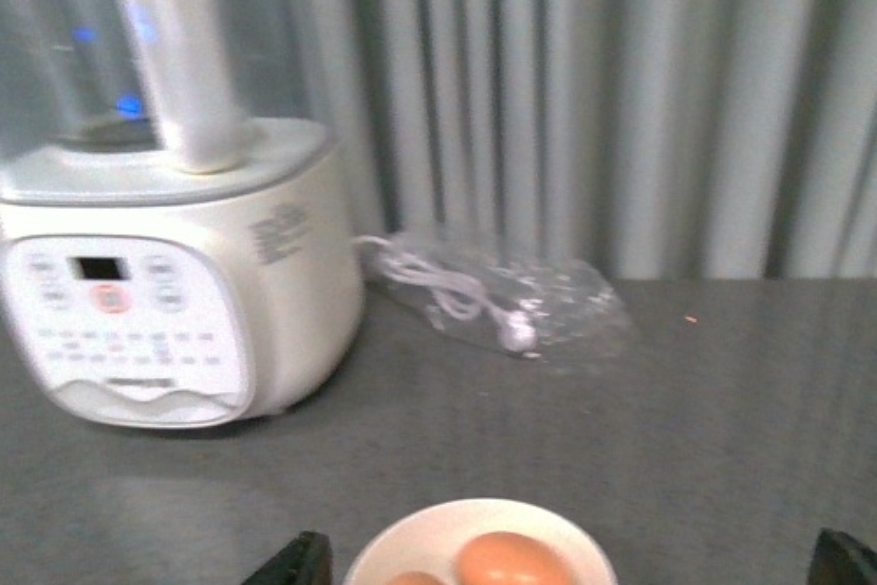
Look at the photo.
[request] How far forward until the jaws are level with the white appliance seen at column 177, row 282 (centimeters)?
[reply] approx. 30.2 centimeters
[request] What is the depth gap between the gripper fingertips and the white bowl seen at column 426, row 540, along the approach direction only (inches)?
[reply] approx. 7.4 inches
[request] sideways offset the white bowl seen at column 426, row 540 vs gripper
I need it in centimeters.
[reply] left by 4.5 centimeters
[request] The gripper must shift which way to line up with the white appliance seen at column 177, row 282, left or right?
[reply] left
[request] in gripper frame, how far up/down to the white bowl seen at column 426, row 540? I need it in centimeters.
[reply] down by 16.5 centimeters
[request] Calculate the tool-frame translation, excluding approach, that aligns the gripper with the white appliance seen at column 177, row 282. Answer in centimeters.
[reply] left by 19.5 centimeters, down by 7.4 centimeters
